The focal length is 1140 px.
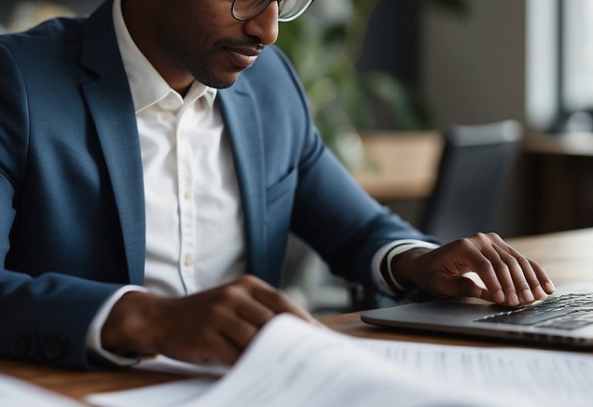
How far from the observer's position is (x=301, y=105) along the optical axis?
1664mm

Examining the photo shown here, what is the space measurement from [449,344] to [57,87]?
1.91 feet

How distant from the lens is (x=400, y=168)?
363 centimetres

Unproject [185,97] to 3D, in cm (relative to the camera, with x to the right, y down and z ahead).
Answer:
(-15, -14, 153)

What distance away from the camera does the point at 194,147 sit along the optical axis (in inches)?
60.3

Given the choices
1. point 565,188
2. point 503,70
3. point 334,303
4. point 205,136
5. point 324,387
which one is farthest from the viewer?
point 503,70

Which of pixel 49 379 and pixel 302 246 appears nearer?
pixel 49 379

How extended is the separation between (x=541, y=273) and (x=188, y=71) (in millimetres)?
499

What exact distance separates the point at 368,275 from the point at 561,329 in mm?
465

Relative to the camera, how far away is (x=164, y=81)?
1491 mm

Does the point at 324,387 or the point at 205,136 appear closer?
the point at 324,387

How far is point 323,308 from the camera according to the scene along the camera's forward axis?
2.83m

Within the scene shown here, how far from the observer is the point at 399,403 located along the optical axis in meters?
0.78

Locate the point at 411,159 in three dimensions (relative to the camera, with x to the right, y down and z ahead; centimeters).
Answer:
(39, -15, 388)

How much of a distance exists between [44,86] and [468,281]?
549 mm

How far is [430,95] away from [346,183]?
4.52 m

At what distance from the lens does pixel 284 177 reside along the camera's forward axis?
1604 mm

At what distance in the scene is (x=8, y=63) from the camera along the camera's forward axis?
1340mm

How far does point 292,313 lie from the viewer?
3.11ft

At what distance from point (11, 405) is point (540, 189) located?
433 cm

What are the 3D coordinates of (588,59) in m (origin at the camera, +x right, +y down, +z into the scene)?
(1.42, -0.71, 5.65)

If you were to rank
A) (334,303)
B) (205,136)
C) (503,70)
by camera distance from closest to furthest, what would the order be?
(205,136) → (334,303) → (503,70)

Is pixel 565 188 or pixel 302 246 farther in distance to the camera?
pixel 565 188
